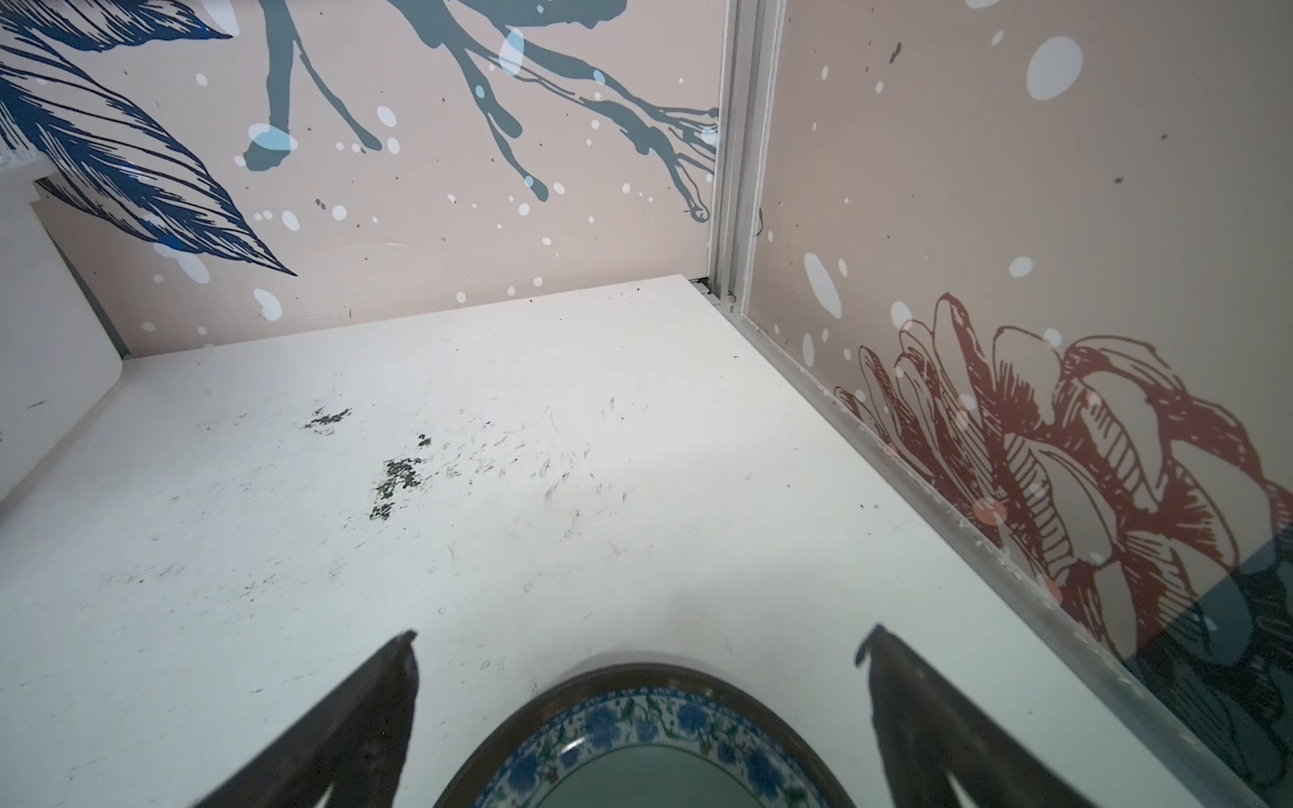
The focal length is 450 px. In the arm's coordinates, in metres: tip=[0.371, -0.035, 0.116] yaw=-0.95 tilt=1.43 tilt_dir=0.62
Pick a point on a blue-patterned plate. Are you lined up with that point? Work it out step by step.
Blue-patterned plate: pixel (630, 705)
Spot straight below the gripper: below the picture
Gap right in the picture ≈ -0.005 m
Gap up in the picture ≈ 0.032 m
Picture right, in the arm's axes = (cos(yaw), sin(yaw)) = (cos(-0.95), sin(-0.95)) = (0.582, -0.813)
Picture up, in the arm's axes = (-sin(yaw), cos(yaw)) = (0.813, 0.582)
Move = gap right × picture right + gap up × picture up = -0.005 × (0.582, -0.813) + 0.032 × (0.813, 0.582) = (0.023, 0.023) m
Target = tip + move = (0.371, -0.035) + (0.023, 0.023) = (0.394, -0.012) m
Distance to move = √(0.023² + 0.023²) = 0.033 m
Lined up (within 0.02 m)? 0.033 ≥ 0.02, so no
